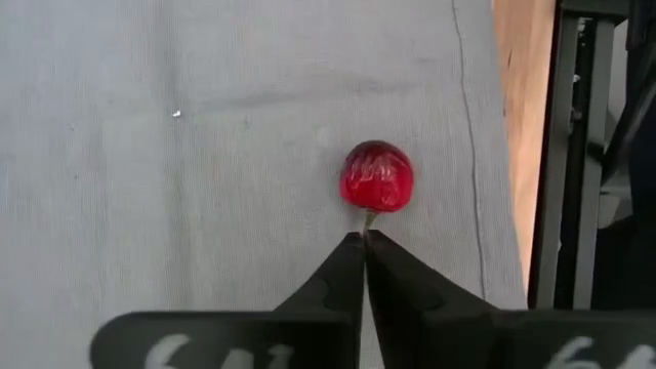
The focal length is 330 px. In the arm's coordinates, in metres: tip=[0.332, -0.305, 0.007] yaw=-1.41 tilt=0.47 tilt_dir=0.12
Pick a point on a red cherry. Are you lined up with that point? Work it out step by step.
Red cherry: pixel (376, 177)
Going straight down, the gripper lands at: (358, 243)
Offset right in the picture ≈ 0.005 m
Offset up in the picture ≈ 0.022 m
Picture right, in the arm's axes = (cos(yaw), sin(yaw)) = (cos(-1.41), sin(-1.41)) = (0.160, -0.987)
Picture up, in the arm's axes = (-sin(yaw), cos(yaw)) = (0.987, 0.160)
Move = offset right * picture right + offset up * picture up = 0.005 * (0.160, -0.987) + 0.022 * (0.987, 0.160) = (0.023, -0.001) m
Target = tip + move = (0.332, -0.305) + (0.023, -0.001) = (0.355, -0.306) m
Length of the move = sqrt(0.023^2 + (-0.001)^2) = 0.023 m
Lined up (within 0.02 m)? 0.023 >= 0.02, so no
